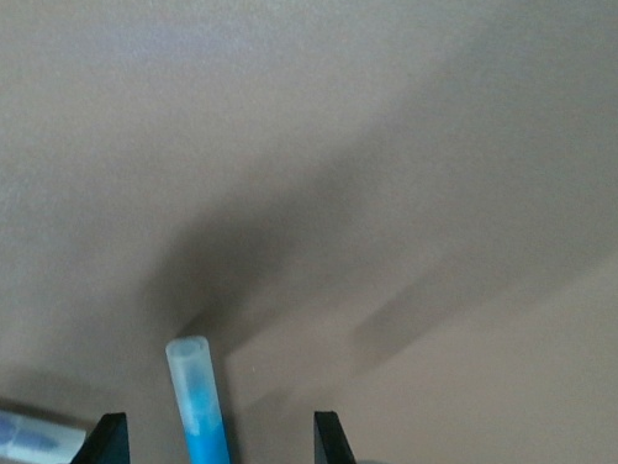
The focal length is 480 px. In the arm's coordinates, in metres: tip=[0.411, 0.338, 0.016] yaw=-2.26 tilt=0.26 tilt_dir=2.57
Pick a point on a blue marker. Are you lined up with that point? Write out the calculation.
Blue marker: pixel (188, 354)
Spot straight below the gripper: (221, 395)
Error right in the image ≈ -0.012 m
Error up in the image ≈ 0.019 m
Image right, in the arm's axes = (cos(yaw), sin(yaw)) = (cos(-2.26), sin(-2.26)) = (-0.636, -0.772)
Image up, in the arm's axes = (-sin(yaw), cos(yaw)) = (0.772, -0.636)
Move = error right × image right + error up × image up = -0.012 × (-0.636, -0.772) + 0.019 × (0.772, -0.636) = (0.022, -0.003) m
Goal = tip + move = (0.411, 0.338) + (0.022, -0.003) = (0.433, 0.335) m
Distance to move = √(0.022² + (-0.003)²) = 0.022 m
Lined up (within 0.02 m)? 0.022 ≥ 0.02, so no
